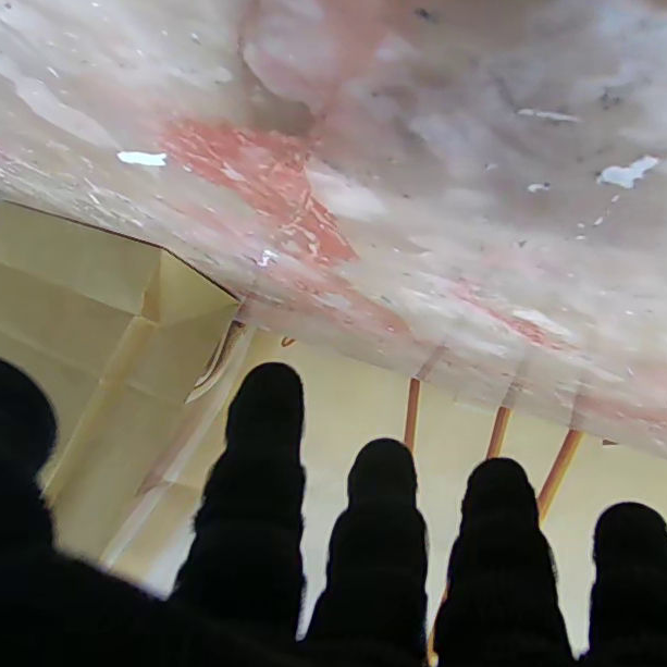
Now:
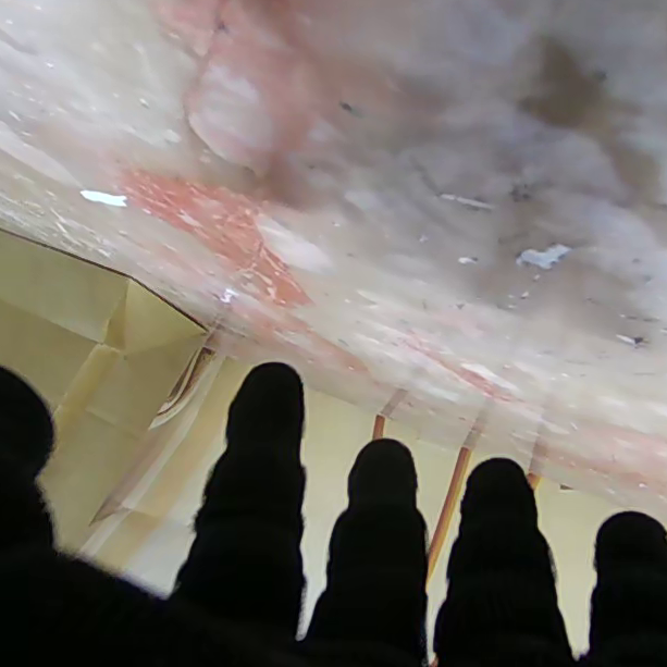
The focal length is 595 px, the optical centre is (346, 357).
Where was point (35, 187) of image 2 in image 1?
[69, 154]
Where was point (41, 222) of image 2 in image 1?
[73, 194]
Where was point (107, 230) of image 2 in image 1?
[142, 196]
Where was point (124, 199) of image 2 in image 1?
[164, 157]
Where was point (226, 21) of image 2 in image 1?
out of view
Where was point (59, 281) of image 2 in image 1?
[91, 256]
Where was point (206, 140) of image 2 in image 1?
[259, 75]
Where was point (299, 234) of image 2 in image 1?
[352, 177]
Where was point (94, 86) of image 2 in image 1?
[141, 24]
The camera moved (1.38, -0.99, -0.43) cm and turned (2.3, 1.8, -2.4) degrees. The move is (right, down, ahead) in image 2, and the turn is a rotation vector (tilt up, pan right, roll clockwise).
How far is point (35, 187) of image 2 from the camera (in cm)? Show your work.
Match in image 1: (69, 154)
Lens distortion: small
Without the rotation = (69, 154) rotated by (-2.3, -1.8, 2.4) degrees = (58, 166)
Shift in x = 58 - 35 = 23 px
Pixels from centre = 58 - 346 = -288 px
Depth = (focal length * move right - pixels from centre * move ahead) / shift = (595 * 1.38 - (-288) * (-0.43)) / 23 = (821.1 - 123.84) / 23 = 697.26 / 23 = 30.3 cm
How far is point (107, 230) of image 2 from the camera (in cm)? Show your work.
Match in image 1: (142, 196)
Lens distortion: small
Without the rotation = (142, 196) rotated by (-2.3, -1.8, 2.4) degrees = (130, 211)
Shift in x = 130 - 107 = 23 px
Pixels from centre = 130 - 346 = -216 px
Depth = (focal length * move right - pixels from centre * move ahead) / shift = (595 * 1.38 - (-216) * (-0.43)) / 23 = (821.1 - 92.88) / 23 = 728.22 / 23 = 31.7 cm
